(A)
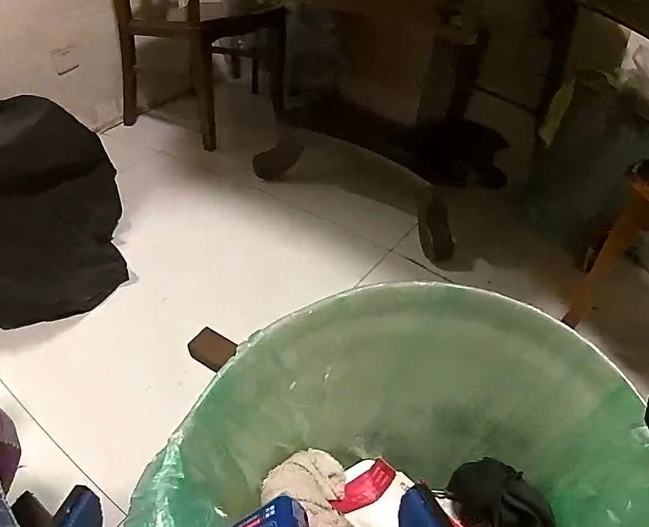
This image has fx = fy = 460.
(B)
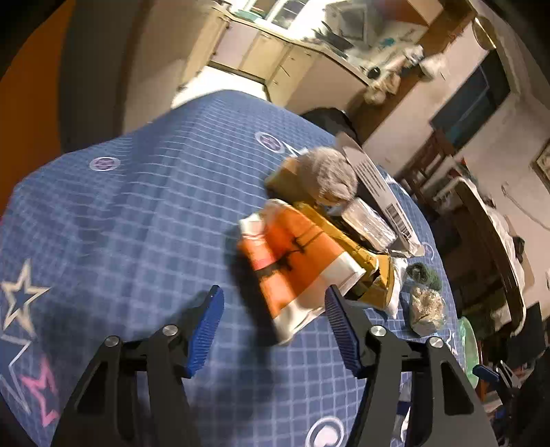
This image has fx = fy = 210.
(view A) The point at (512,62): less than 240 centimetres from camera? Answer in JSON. {"estimate": true}
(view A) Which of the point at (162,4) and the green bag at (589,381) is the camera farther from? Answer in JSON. {"estimate": "point at (162,4)"}
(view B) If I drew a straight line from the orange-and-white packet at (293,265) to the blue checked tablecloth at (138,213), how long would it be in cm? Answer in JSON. {"estimate_cm": 13.8}
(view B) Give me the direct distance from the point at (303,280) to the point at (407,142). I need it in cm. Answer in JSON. {"estimate_cm": 180.0}
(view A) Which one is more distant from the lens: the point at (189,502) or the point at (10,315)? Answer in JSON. {"estimate": "point at (10,315)"}
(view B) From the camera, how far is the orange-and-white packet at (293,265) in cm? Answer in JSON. {"estimate_cm": 15.5}
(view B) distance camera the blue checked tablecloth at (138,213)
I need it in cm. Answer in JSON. {"estimate_cm": 15.5}
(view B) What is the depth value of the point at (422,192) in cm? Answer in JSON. {"estimate_cm": 157.4}
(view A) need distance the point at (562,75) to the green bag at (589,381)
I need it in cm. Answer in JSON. {"estimate_cm": 147.3}
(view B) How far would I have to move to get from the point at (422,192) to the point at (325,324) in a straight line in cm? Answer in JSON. {"estimate_cm": 197.6}
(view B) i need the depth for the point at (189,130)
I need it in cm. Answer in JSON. {"estimate_cm": 24.9}
